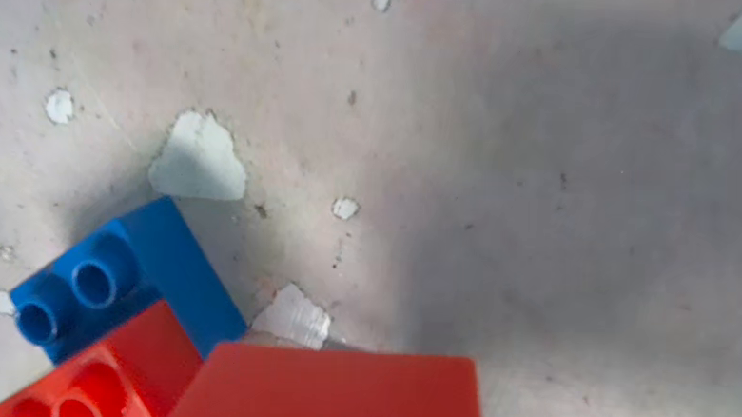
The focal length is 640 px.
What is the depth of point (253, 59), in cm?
12.2
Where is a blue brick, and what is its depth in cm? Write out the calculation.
Pixel: (137, 264)
Edge pixels: (47, 356), (206, 260)
Apparent size = sqrt((206 - 47)^2 + (356 - 260)^2) = 186 px
Physical size ≈ 3.5 cm
Distance = focal length * physical size / apparent size = 640 * 3.5 / 186 = 12.0 cm
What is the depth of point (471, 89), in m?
0.113
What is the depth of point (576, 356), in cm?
12.2
